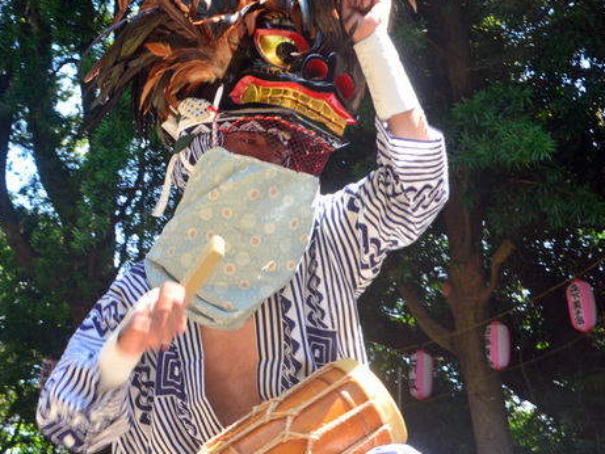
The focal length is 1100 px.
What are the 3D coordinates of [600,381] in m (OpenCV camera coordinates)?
(3.56, 1.85, 13.06)

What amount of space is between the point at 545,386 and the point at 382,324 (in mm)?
2325

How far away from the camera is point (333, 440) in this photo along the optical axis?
220 centimetres

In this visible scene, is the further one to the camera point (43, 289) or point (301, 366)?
point (43, 289)

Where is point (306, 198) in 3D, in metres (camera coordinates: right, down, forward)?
(0.01, -0.06, 2.42)

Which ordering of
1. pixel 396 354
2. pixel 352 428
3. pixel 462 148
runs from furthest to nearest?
1. pixel 396 354
2. pixel 462 148
3. pixel 352 428

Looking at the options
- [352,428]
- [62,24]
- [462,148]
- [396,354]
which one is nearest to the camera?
[352,428]

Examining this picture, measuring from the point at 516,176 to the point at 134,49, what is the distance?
8540 millimetres

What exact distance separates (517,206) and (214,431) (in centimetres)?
824

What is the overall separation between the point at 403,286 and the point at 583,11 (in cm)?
340

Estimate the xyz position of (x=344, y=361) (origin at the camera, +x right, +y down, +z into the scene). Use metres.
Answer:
(0.09, 0.29, 2.35)

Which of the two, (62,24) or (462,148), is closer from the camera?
(462,148)

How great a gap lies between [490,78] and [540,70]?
57 cm

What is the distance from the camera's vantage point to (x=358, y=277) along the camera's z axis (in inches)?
99.4

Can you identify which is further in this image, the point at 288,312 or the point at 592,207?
the point at 592,207

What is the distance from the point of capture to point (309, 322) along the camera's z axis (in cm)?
246

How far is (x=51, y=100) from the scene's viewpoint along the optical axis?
13572mm

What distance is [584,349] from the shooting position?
13.5 metres

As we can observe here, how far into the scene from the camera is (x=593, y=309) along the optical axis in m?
11.7

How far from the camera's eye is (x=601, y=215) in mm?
10205

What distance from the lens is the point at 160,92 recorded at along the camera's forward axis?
2.67 m

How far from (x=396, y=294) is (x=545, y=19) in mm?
4040

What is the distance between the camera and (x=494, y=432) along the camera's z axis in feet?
38.7
